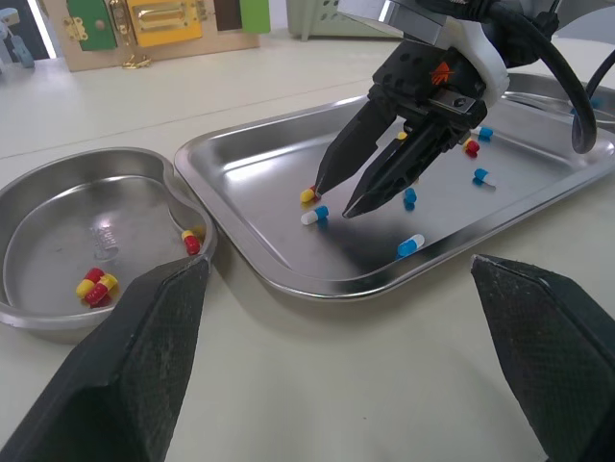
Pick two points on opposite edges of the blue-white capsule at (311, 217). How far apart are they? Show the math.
Actual size ≈ 2.0 cm
Endpoints: (301, 222), (328, 210)
Size in pixels = √((328 - 301)² + (222 - 210)²) = 30 px
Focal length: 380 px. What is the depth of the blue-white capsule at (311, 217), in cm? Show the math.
Distance from the camera = focal length · actual size / size in pixels = 380 · 2.0 / 30 = 25.3 cm
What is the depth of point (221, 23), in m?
0.640
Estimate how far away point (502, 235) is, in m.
0.225
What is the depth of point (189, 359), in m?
0.084
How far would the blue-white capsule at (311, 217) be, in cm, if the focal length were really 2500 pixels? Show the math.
Distance from the camera = focal length · actual size / size in pixels = 2500 · 2.0 / 30 = 166.7 cm
